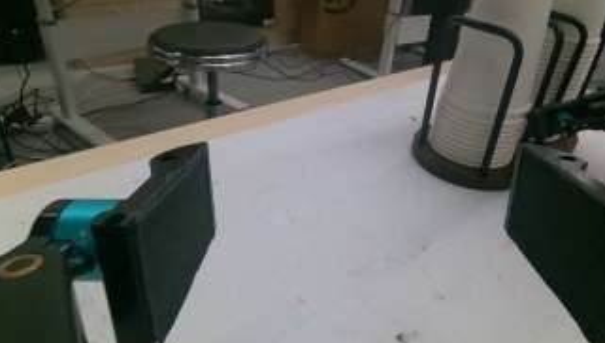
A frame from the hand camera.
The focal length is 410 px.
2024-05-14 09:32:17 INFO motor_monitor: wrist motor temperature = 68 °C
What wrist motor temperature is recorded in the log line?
68 °C

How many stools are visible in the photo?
One stool

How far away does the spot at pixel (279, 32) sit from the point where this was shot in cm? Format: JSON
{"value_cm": 286}

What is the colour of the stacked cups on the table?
The stacked cups are white.

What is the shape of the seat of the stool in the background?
Round

